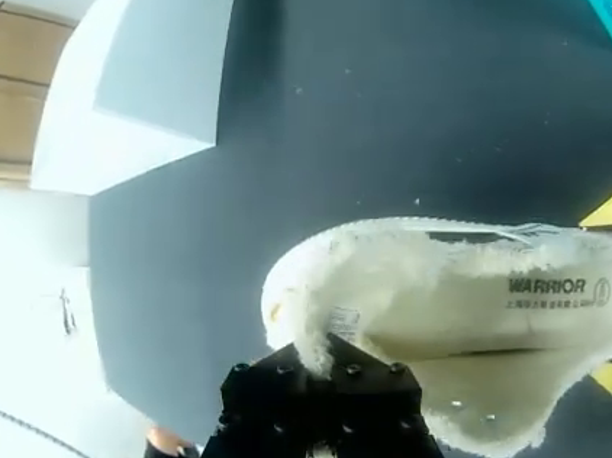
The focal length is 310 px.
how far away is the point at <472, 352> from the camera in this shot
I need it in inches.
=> 6 in.
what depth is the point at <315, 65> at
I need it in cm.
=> 25 cm.
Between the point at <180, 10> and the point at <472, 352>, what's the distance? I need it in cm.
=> 39 cm.
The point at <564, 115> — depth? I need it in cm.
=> 14 cm.
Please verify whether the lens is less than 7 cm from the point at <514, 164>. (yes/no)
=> No.
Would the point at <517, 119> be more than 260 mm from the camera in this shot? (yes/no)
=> No.
